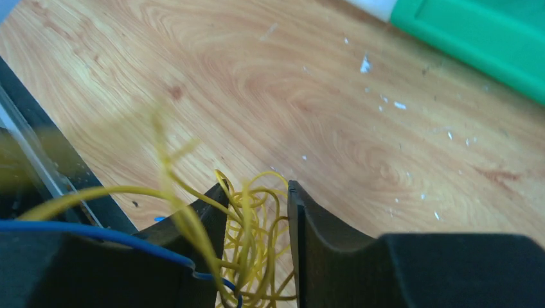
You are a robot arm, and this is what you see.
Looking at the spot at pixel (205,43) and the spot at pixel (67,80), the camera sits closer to the spot at pixel (205,43).
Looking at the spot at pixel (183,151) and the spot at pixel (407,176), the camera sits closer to the spot at pixel (407,176).
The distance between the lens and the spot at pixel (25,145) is 31.8 centimetres.
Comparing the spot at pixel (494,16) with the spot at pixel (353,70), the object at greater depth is the spot at pixel (353,70).
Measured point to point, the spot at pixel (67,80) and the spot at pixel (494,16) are 40.2 centimetres apart.
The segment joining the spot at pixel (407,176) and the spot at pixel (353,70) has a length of 9.1 centimetres.
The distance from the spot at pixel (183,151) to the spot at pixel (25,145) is 21.8 centimetres.
